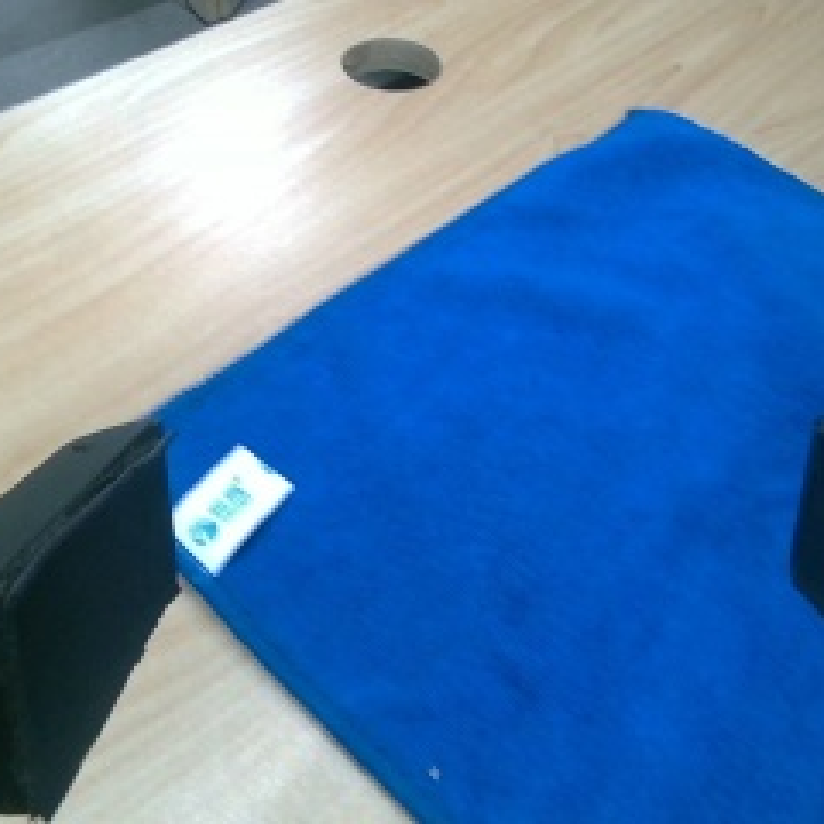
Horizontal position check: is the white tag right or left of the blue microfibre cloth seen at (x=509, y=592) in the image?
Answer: Left
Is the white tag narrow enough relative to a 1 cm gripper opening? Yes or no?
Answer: No
